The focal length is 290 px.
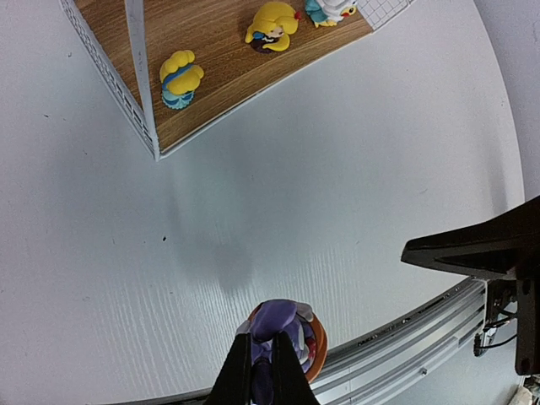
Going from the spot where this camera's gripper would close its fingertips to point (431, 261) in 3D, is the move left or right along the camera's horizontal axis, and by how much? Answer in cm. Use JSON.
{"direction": "right", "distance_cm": 7.3}

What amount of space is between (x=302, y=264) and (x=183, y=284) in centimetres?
11.2

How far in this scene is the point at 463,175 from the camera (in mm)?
357

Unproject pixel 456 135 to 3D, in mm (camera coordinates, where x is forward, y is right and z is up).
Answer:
(356, 292, 93)

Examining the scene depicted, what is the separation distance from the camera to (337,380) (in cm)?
26.5

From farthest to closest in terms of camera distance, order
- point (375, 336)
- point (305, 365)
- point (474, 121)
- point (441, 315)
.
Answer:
point (474, 121)
point (441, 315)
point (375, 336)
point (305, 365)

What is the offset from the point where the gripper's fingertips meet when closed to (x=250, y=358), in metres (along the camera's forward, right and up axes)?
(-0.013, -0.003, 0.003)

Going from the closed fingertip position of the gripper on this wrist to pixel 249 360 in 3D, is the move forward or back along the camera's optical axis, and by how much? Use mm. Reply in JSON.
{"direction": "back", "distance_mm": 18}

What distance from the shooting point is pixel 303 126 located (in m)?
0.272

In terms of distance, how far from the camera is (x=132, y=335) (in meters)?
0.215

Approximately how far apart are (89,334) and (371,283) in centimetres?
28.9

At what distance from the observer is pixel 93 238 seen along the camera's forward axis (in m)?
0.210

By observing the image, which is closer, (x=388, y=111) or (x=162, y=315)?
(x=162, y=315)

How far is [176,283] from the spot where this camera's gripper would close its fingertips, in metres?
0.156

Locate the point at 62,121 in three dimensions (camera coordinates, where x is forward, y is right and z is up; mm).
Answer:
(203, -174, 66)

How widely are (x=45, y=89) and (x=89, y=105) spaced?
5.2cm

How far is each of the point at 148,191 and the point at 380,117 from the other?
260mm

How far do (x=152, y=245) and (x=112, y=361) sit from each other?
0.388 feet

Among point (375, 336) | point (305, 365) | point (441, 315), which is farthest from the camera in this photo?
point (441, 315)

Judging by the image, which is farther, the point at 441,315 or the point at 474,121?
the point at 474,121

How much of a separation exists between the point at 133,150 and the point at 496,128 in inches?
23.21

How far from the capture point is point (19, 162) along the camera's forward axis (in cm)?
18.9

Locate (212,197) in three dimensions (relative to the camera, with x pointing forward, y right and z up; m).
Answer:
(0.243, -0.042, 0.001)

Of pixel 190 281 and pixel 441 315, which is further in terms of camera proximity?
pixel 441 315

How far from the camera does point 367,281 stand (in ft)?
0.954

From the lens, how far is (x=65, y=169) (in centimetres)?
20.4

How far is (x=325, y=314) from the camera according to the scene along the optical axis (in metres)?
0.273
